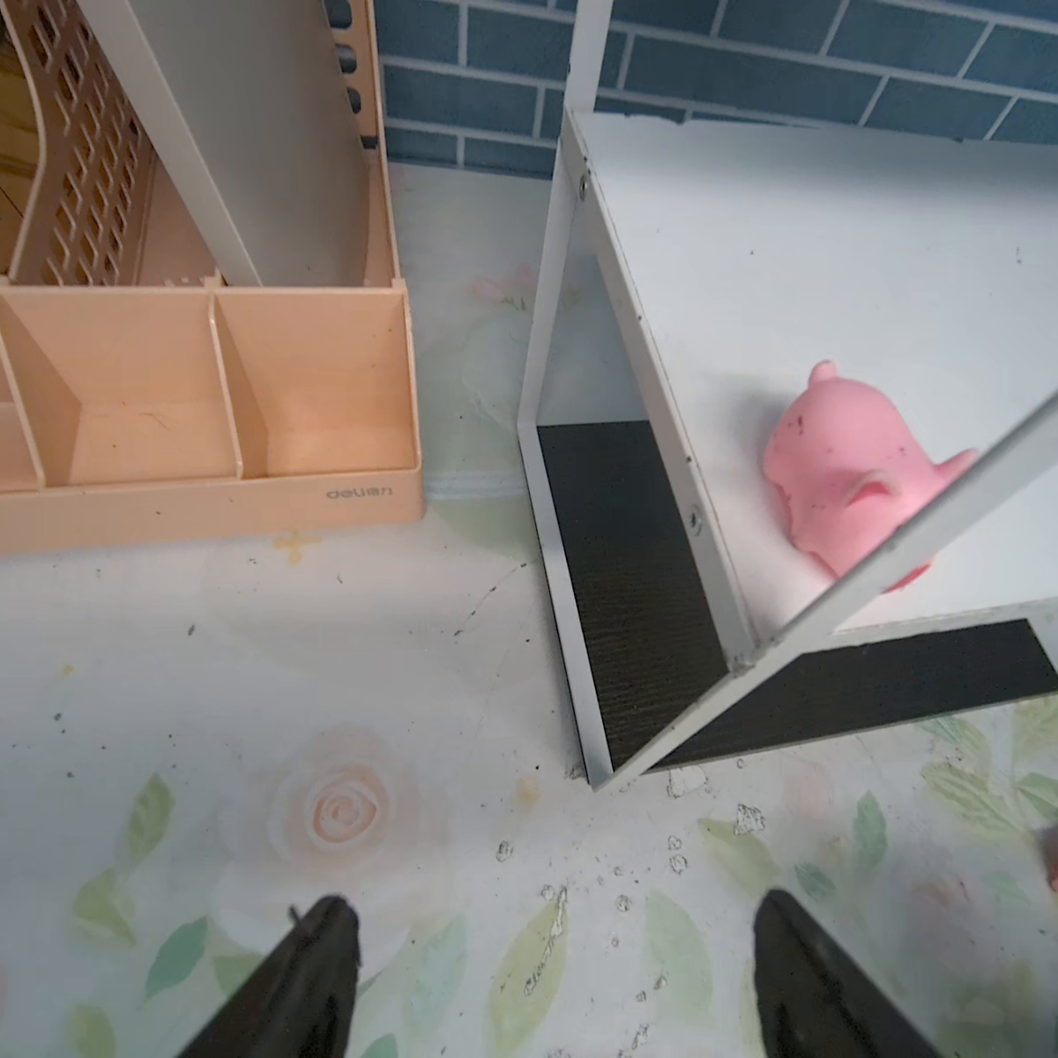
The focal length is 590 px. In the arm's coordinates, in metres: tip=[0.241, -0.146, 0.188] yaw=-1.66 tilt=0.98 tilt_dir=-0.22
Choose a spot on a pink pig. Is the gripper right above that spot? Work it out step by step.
Pink pig: pixel (851, 472)
Where the gripper would land: (473, 910)
Error right in the image ≈ 0.062 m
Error up in the image ≈ 0.075 m
Image right, in the arm's axes = (cos(yaw), sin(yaw)) = (cos(-1.66), sin(-1.66)) = (-0.089, -0.996)
Image up, in the arm's axes = (-sin(yaw), cos(yaw)) = (0.996, -0.089)
Move = error right · image right + error up · image up = 0.062 · (-0.089, -0.996) + 0.075 · (0.996, -0.089) = (0.069, -0.068) m
New position = tip + move = (0.241, -0.146) + (0.069, -0.068) = (0.310, -0.214) m
Length of the move = √(0.069² + (-0.068)²) = 0.097 m
Lined up (within 0.02 m)? 0.097 ≥ 0.02, so no
